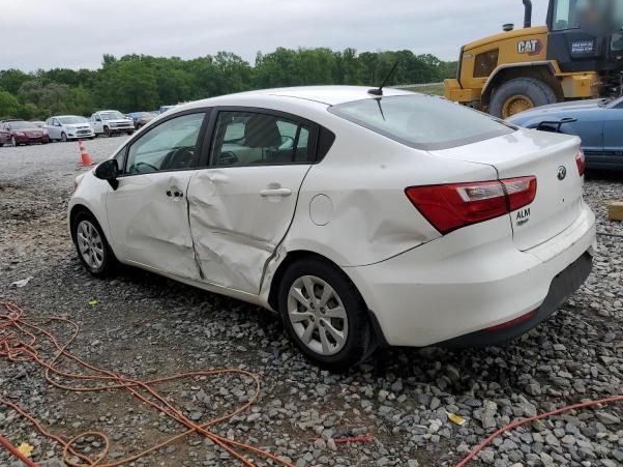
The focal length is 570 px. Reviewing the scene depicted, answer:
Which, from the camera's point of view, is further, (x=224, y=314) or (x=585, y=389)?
(x=224, y=314)

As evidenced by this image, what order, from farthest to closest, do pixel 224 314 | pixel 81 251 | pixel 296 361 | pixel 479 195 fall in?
pixel 81 251 > pixel 224 314 > pixel 296 361 > pixel 479 195

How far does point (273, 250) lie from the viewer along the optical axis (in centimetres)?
338

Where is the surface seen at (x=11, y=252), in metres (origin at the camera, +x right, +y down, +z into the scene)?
(-3.43, 0.21, 6.55)

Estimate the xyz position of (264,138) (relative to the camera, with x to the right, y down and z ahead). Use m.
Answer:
(-0.29, -0.60, 3.56)

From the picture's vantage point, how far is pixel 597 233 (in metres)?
5.52

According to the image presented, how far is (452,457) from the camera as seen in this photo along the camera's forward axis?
2592 mm

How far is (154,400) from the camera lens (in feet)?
10.5

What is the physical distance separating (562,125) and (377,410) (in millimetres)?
6207

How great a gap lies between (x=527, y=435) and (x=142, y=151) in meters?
3.40

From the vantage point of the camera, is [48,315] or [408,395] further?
[48,315]

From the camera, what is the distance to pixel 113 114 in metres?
34.4

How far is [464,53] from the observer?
12895mm

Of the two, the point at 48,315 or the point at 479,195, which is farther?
the point at 48,315

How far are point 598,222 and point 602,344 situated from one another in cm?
295

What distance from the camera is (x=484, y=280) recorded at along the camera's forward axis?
267 cm

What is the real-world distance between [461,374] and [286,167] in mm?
1553

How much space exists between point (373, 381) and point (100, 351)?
6.11ft

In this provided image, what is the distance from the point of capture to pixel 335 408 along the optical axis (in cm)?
300

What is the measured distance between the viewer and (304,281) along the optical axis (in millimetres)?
3238

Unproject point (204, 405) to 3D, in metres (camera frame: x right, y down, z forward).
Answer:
(-0.58, 0.94, 3.12)

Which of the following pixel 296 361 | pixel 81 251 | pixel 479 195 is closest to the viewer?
pixel 479 195

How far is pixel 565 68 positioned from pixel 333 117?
9208 mm
